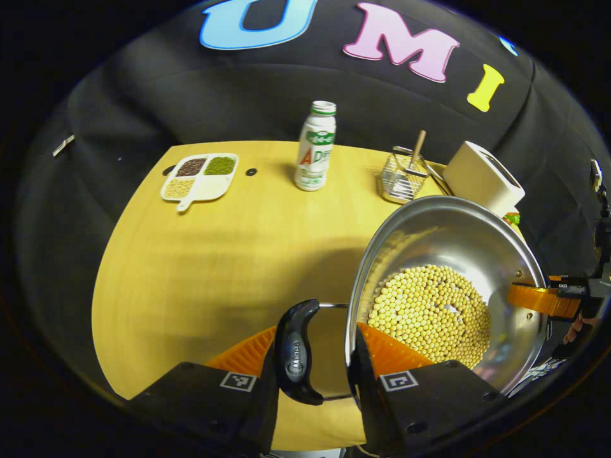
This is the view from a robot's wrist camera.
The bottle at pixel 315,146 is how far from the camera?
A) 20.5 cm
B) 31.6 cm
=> B
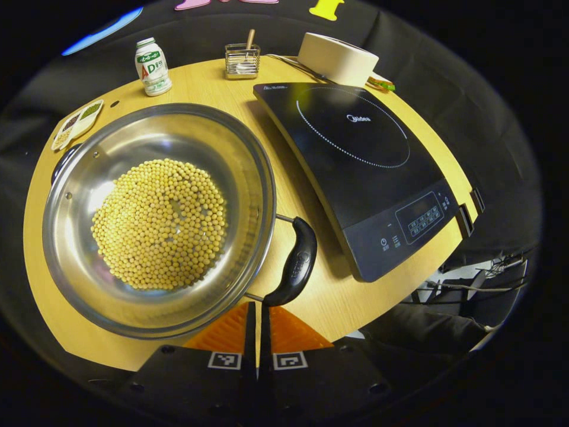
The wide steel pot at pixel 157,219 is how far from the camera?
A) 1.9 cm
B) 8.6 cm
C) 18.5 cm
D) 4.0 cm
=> C
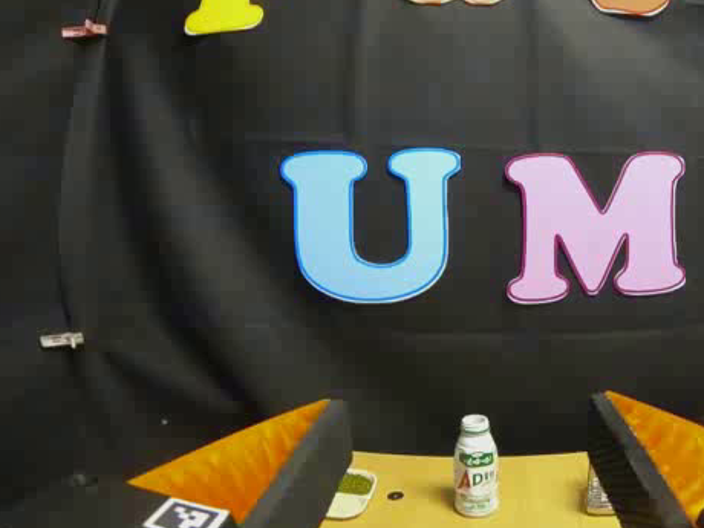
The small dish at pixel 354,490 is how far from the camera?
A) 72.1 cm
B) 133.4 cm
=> A
